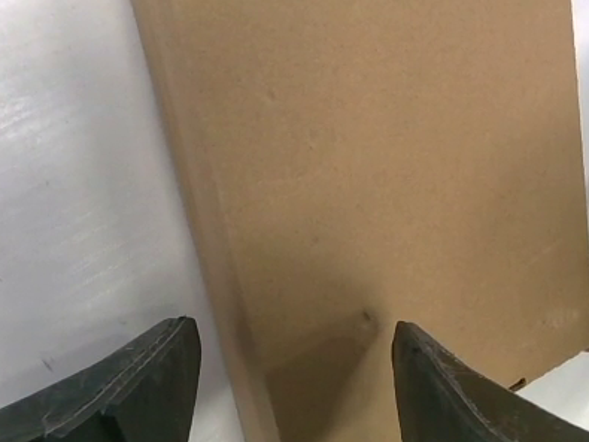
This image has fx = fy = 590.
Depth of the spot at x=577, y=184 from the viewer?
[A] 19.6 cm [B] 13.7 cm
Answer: A
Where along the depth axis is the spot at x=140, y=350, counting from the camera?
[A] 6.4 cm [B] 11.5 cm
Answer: B
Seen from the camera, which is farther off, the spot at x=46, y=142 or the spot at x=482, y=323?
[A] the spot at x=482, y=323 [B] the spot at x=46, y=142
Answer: A
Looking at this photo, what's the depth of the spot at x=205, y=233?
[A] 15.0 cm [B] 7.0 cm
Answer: A
